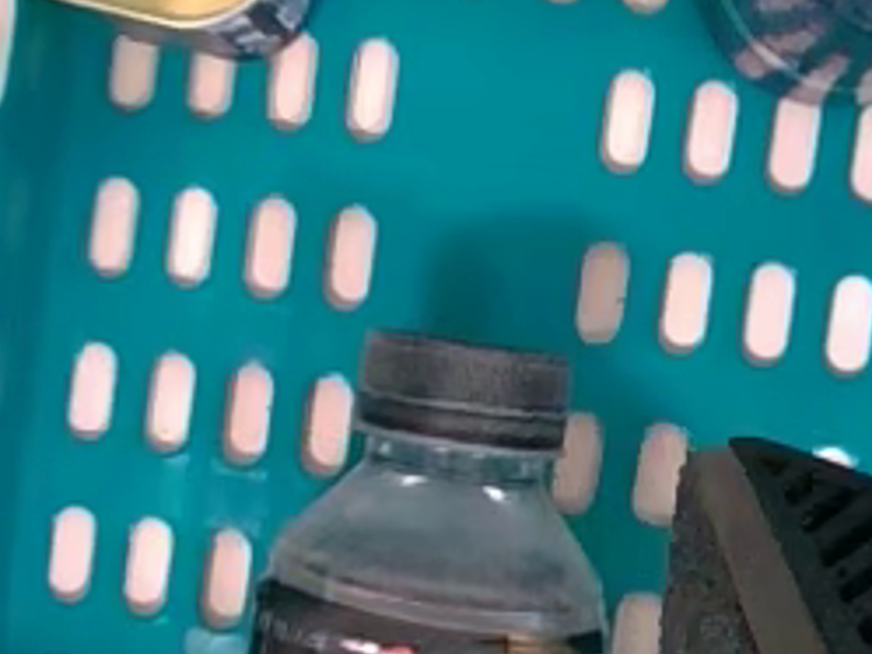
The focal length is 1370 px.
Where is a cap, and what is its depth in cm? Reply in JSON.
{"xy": [439, 389], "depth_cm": 24.5}
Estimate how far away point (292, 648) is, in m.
0.238
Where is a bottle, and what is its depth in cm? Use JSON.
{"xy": [428, 610], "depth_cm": 23.4}
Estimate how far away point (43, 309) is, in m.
0.304
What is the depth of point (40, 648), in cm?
31.0
